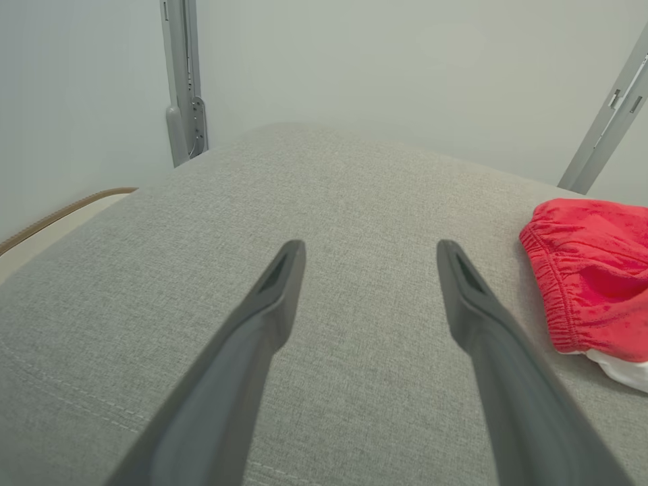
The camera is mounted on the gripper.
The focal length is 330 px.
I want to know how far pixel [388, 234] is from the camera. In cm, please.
Looks like 30 cm.
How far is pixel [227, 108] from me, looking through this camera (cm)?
Estimated at 92 cm.
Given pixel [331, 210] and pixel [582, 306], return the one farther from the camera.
Pixel [331, 210], I'd say.
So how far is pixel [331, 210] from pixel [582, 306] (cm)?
Roughly 22 cm.
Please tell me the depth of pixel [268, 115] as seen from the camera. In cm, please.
That's 89 cm.
